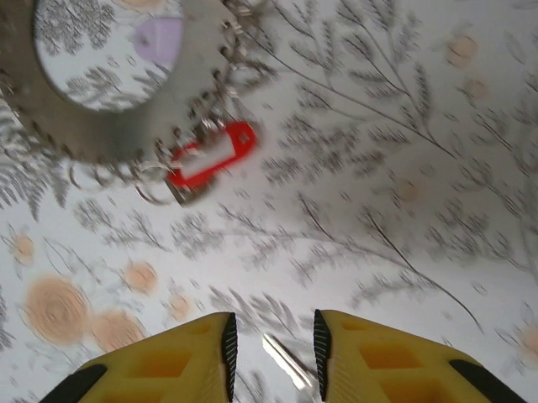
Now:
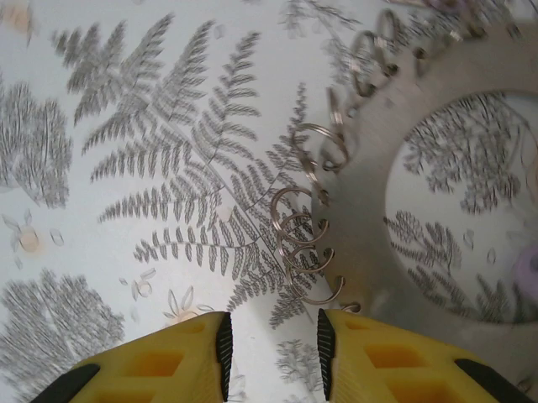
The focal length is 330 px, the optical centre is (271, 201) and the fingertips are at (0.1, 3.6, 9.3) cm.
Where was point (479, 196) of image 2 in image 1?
[97, 33]
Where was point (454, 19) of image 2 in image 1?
out of view
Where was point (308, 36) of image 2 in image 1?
out of view
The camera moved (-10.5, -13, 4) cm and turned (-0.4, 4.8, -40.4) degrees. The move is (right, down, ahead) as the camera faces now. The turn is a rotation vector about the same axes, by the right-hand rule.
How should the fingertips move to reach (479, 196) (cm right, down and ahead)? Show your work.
Match in image 1: (97, 33)
Lens distortion: small
Without the rotation = (97, 33) rotated by (0.4, -4.8, 40.4) degrees = (222, -60)
Parallax in x = 222 - 479 = -257 px
Pixels from centre = 222 - 271 = -49 px
Depth = (focal length · move right - pixels from centre · move ahead) / parallax = (330 · (-10.5) - (-49) · 4) / (-257) = (-3465 - (-196)) / (-257) = -3269 / (-257) = 12.7 cm
Right of the camera = (x - centre x) · depth / focal length = (479 - 271) · 12.7 / 330 = 8.0 cm
Down from the camera = (y - centre y) · depth / focal length = (196 - 201) · 12.7 / 330 = -0.2 cm
From the fingertips = (right, down, depth) - fingertips = (8.0, -0.2, 12.7) - (0.1, 3.6, 9.3) = (7.9, -3.8, 3.4) cm
Between the fingers? no
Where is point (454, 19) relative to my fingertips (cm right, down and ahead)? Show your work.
Match in image 1: out of view, so can't triangulate
Depth by eye ≈ 12.5 cm
Right of the camera = (x - centre x) · depth / focal length = (454 - 271) · 12.5 / 330 = 6.9 cm
Down from the camera = (y - centre y) · depth / focal length = (19 - 201) · 12.5 / 330 = -6.9 cm
From the fingertips = (right, down, depth) - fingertips = (6.9, -6.9, 12.5) - (0.1, 3.6, 9.3) = (6.8, -10.5, 3.2) cm
Between the fingers? no
